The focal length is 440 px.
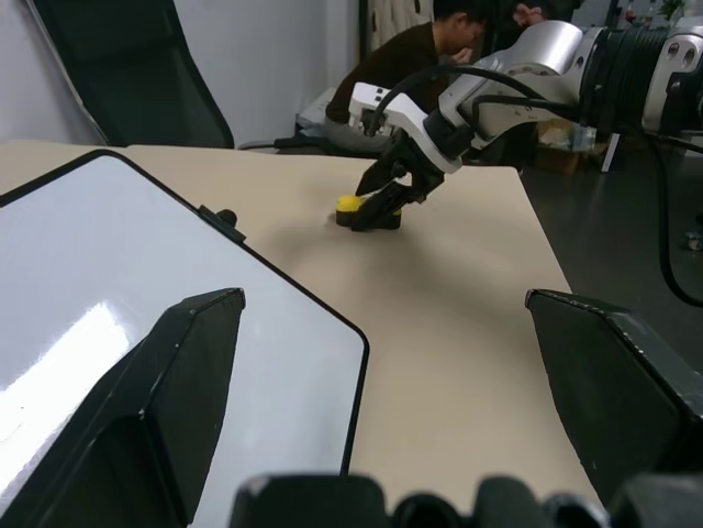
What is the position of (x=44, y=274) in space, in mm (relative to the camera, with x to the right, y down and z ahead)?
(-123, 3, 170)

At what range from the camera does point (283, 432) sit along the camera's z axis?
0.209m

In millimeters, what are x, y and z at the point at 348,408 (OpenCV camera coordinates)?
(-1, 83, 251)

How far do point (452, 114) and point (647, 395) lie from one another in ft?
1.131

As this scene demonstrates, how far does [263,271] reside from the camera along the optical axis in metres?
0.262

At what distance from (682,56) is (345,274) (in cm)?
28.6

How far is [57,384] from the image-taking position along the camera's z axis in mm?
153

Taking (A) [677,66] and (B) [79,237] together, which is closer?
(B) [79,237]

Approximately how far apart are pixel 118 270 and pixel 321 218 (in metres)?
0.301

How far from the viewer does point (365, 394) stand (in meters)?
0.282

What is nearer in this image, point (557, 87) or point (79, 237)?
point (79, 237)

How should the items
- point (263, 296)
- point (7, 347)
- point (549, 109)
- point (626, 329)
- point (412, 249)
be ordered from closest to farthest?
point (626, 329) → point (7, 347) → point (263, 296) → point (549, 109) → point (412, 249)

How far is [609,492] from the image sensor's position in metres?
0.070

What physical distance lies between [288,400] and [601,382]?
174 mm

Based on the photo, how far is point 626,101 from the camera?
11.36 inches

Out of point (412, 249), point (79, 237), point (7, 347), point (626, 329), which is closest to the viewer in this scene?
point (626, 329)

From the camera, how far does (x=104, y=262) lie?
0.630ft

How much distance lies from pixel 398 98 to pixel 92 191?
0.264 metres

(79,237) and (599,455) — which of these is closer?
(599,455)

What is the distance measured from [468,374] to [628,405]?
0.236 m

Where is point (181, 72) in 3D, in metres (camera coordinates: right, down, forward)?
(-0.403, -0.467, 1.010)

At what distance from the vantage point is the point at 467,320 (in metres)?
0.340

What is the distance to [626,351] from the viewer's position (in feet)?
0.224
